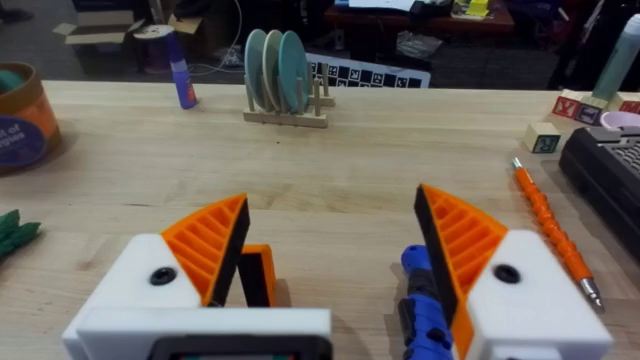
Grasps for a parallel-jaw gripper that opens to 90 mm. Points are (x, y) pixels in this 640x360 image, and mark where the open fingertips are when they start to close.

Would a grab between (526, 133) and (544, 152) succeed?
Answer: Yes

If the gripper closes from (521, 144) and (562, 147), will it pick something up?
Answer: Yes

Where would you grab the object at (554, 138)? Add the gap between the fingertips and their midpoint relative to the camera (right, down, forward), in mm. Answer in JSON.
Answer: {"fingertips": [[511, 145], [567, 143]], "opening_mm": 78, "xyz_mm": [291, -41, 494]}

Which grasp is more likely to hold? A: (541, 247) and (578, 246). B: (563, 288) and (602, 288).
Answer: A

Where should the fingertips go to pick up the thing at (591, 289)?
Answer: [[528, 224], [561, 224]]

